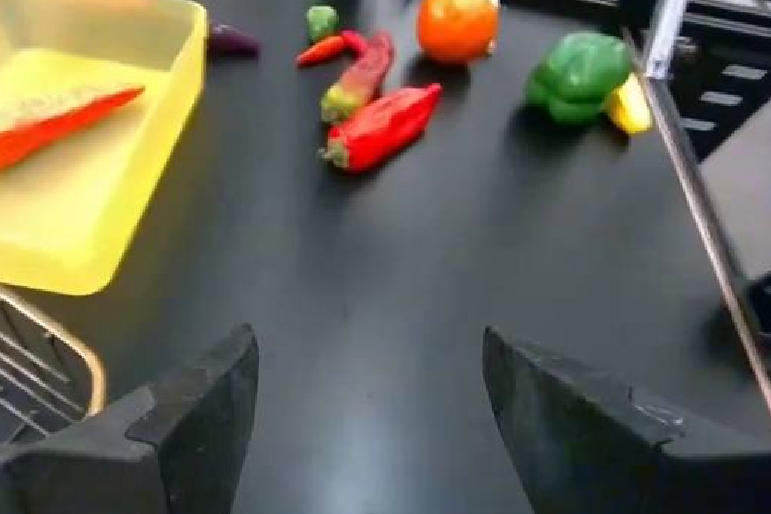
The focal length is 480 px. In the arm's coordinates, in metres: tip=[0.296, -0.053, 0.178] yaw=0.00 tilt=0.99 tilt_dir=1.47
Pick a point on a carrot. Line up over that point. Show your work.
Carrot: at (35, 113)
Going straight down, the gripper lands at: (300, 498)
Error right in the image: about -0.207 m
Error up in the image: about 0.246 m
Image right, in the arm's axes = (cos(yaw), sin(yaw)) = (cos(0.00), sin(0.00)) = (1.000, 0.000)
Image up, in the arm's axes = (-sin(yaw), cos(yaw)) = (0.000, 1.000)
Move = error right * image right + error up * image up = -0.207 * (1.000, 0.000) + 0.246 * (0.000, 1.000) = (-0.207, 0.246) m
Goal = tip + move = (0.296, -0.053) + (-0.207, 0.246) = (0.089, 0.193) m
Length of the move = sqrt((-0.207)^2 + 0.246^2) = 0.322 m
Lined up to begin with (within 0.02 m)? 0.322 >= 0.02, so no
